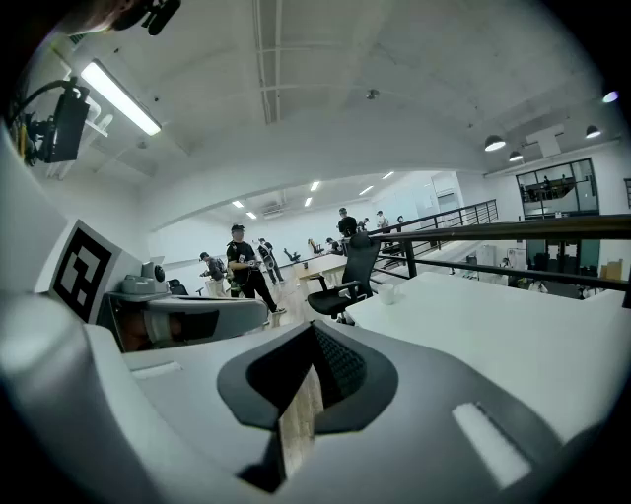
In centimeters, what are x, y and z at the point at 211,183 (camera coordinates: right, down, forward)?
(-174.3, -112.3, 210.1)

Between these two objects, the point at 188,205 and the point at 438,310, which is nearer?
the point at 438,310

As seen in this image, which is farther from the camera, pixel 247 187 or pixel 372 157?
pixel 372 157

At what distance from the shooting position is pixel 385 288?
2.163 feet

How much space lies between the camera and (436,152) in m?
2.704

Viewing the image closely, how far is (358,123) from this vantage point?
2.318m

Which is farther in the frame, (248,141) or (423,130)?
(423,130)

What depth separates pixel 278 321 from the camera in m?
2.271

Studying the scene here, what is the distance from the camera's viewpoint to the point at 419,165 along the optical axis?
9.041ft

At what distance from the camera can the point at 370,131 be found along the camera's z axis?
93.90 inches

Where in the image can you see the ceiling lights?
[118,99]

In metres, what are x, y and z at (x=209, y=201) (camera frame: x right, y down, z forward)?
(-1.752, -0.811, 2.118)

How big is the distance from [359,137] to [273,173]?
178.7 cm

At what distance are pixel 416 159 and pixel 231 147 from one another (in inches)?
151.20

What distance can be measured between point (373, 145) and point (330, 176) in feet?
3.821

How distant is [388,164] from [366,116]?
1091 mm

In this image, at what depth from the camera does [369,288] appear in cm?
135.4

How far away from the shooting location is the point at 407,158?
2.662m
